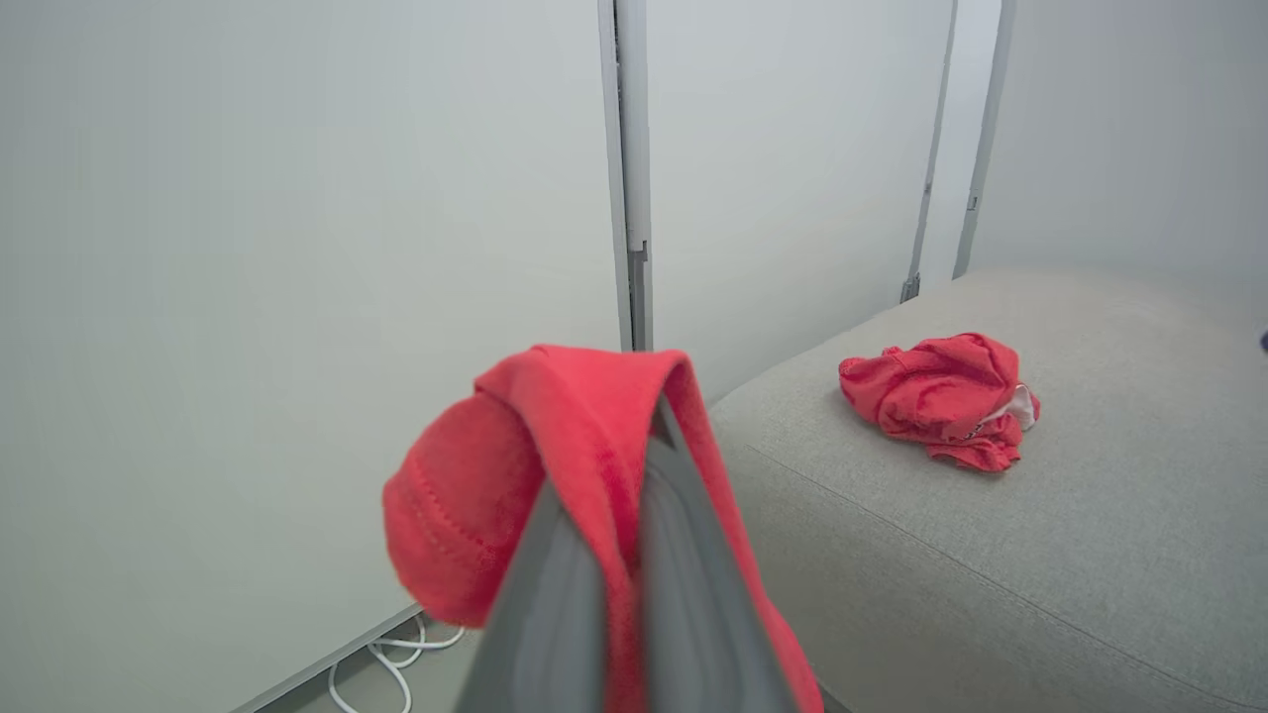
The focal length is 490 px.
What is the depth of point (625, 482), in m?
0.071
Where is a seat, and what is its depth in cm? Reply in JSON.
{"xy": [1039, 536], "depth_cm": 37.7}
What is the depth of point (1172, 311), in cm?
73.6
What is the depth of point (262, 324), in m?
0.483
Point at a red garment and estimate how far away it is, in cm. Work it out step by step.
Position in the image: (936, 396)
Edge pixels: (875, 356), (1027, 428)
Span in pixels = sqrt((1027 - 875)^2 + (428 - 356)^2) = 168 px
Actual span ≈ 15.8 cm
Distance = focal length * actual span / span in pixels = 490 * 15.8 / 168 = 46.1 cm
